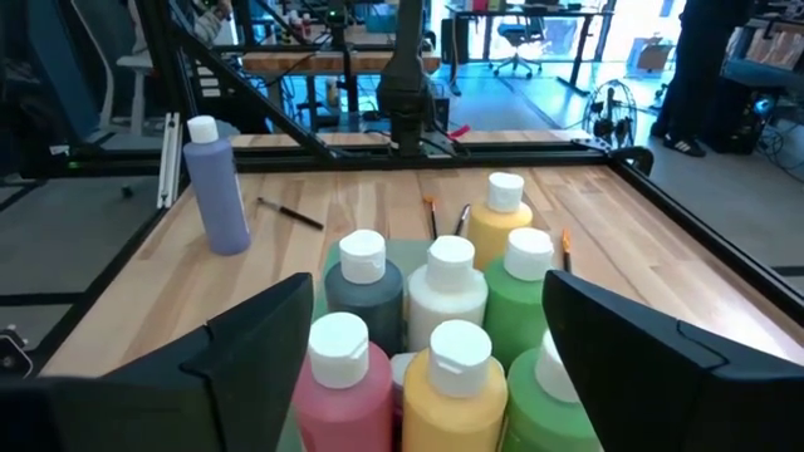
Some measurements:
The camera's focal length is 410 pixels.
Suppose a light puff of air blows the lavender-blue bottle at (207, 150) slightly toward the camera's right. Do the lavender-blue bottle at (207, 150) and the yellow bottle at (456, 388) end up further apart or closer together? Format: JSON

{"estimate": "closer together"}

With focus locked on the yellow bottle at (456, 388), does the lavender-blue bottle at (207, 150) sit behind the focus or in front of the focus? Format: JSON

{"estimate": "behind the focus"}

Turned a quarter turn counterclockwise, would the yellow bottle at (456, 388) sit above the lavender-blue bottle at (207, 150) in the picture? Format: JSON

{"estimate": "yes"}

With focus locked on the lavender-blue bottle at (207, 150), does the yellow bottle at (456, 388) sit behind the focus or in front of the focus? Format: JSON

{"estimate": "in front of the focus"}

